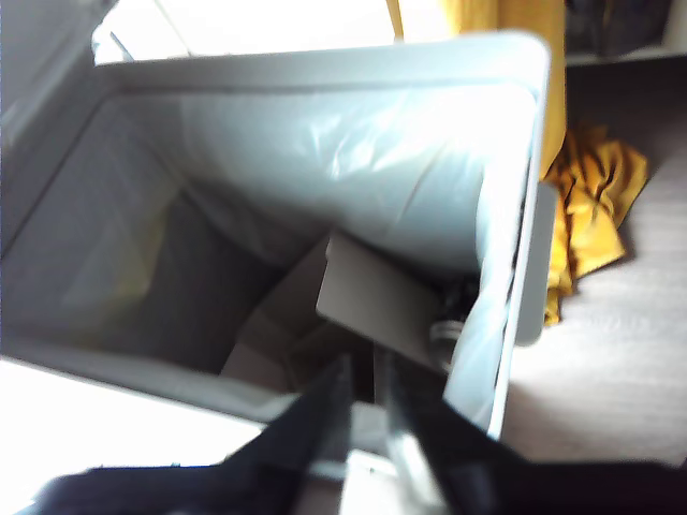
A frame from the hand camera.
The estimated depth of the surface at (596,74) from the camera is 1089 mm.
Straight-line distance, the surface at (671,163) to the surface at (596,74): 287 mm.
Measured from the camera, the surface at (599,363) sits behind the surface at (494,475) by 745 mm.
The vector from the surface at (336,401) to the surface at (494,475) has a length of 51 mm.
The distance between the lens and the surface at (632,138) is 985 mm.
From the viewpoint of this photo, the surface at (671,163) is 935 mm away.
